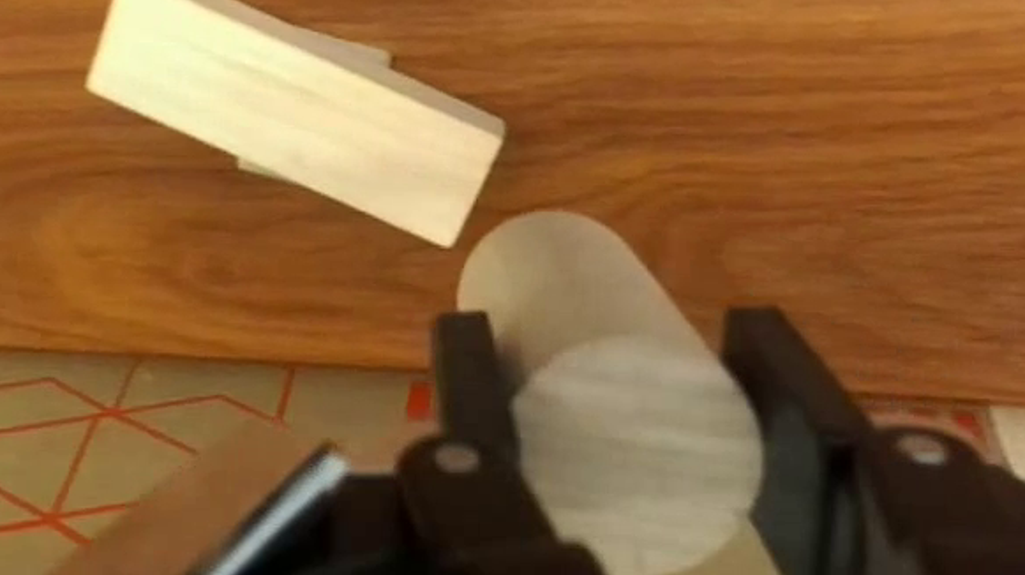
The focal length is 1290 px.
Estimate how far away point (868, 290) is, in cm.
33.2
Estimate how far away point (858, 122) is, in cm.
31.5
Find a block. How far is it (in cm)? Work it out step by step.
Position in the image: (207, 66)
Opposite edges: (106, 21), (480, 189)
Size in the image = √((480 - 106)² + (189 - 21)²) = 410 px
Actual size ≈ 9.0 cm
Distance from the camera = focal length · actual size / size in the image = 1290 · 9.0 / 410 = 28.3 cm
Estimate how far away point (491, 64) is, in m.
0.322
